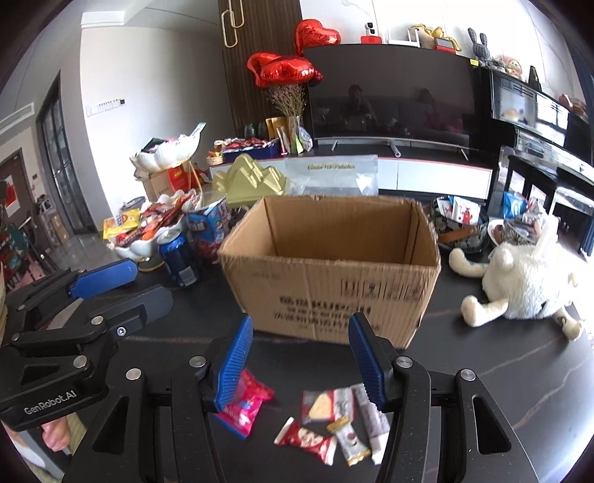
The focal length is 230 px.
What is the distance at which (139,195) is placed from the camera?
1.900 metres

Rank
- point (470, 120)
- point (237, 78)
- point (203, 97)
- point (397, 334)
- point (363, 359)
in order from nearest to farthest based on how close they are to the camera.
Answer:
point (363, 359) → point (397, 334) → point (470, 120) → point (237, 78) → point (203, 97)

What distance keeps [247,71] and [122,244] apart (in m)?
1.660

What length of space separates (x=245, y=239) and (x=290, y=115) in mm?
1430

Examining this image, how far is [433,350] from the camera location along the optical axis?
0.858ft

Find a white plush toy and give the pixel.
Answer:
(520, 282)

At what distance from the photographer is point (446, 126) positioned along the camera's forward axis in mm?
1169

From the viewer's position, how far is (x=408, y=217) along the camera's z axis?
303 mm

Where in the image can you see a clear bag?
[334,178]

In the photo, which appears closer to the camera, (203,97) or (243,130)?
(243,130)

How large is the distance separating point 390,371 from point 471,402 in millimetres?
34

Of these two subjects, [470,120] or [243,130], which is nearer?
[470,120]

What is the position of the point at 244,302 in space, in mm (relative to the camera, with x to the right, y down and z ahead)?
(-72, 60, 287)

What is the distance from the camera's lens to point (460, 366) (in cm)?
22.9

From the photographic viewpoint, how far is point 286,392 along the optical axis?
24.9 centimetres

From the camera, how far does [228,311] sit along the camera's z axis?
0.370m

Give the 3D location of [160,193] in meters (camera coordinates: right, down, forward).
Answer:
(-1.441, -0.642, 1.985)

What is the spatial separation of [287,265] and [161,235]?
31.2 centimetres

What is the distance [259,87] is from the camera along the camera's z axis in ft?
4.325
